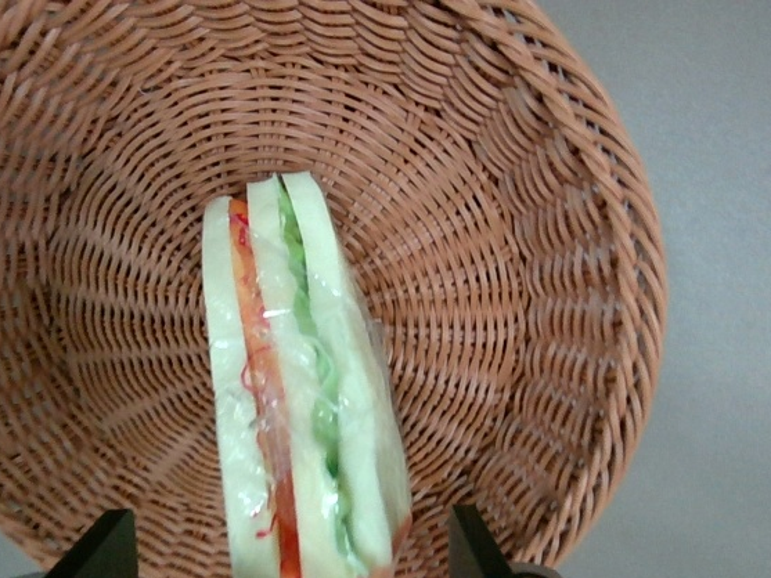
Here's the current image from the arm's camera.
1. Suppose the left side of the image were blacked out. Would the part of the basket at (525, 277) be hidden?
No
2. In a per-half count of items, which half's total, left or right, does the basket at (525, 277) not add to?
Left
